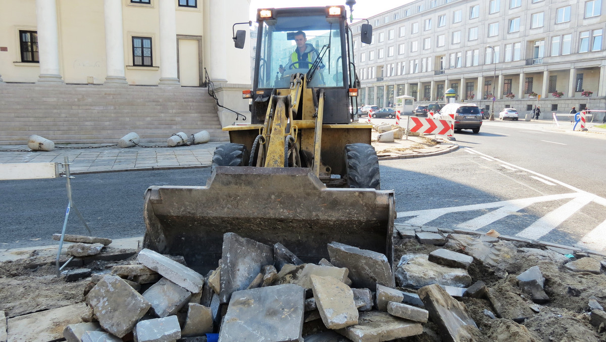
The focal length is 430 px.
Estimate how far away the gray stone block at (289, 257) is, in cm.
359.2
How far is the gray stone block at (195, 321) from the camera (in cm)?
290.0
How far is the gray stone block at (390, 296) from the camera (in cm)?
302.0
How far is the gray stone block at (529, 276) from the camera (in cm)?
378.7
